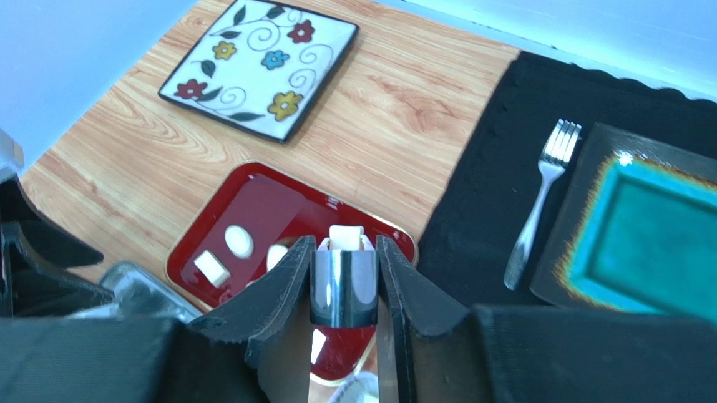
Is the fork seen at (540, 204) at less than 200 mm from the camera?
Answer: No
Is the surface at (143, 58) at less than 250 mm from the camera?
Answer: No
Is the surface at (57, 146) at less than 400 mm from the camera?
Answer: No
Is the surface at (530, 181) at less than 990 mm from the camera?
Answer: Yes
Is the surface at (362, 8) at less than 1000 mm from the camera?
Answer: Yes
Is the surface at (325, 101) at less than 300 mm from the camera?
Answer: No
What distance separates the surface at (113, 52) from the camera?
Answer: Around 608 mm
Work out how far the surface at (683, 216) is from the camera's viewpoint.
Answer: Around 400 mm
